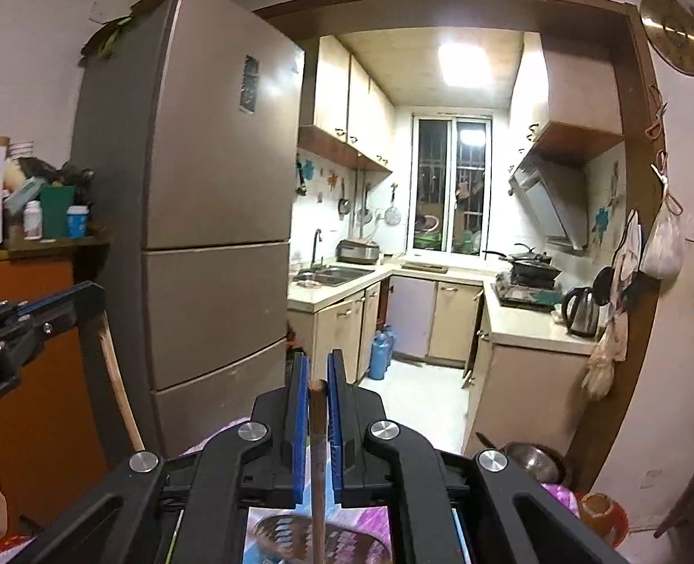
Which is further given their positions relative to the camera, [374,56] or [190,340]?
[374,56]

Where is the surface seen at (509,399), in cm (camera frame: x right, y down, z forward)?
(70.6, 50.3, 135.3)

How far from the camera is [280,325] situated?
1.195 metres

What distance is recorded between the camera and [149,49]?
0.642m

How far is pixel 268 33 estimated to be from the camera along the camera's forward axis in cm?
86.7

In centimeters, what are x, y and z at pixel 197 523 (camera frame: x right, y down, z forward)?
(-2.6, 4.5, 5.0)

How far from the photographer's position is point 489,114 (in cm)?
288.7

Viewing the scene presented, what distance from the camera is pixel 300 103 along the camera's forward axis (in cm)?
171.0

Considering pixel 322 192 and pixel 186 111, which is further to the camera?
pixel 322 192

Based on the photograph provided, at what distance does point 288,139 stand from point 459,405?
79.09 inches

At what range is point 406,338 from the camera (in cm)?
299.1

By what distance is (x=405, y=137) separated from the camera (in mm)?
3178

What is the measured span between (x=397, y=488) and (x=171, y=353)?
84.4 centimetres

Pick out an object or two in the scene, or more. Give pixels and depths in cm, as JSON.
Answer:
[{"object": "tall fridge", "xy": [214, 233], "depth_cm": 85.3}, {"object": "metal bowl", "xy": [535, 460], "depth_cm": 123.7}]

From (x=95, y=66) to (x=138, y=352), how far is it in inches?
37.54

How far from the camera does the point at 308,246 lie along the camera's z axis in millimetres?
2629

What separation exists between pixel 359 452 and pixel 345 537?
365 millimetres

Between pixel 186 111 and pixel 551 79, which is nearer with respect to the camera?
pixel 186 111
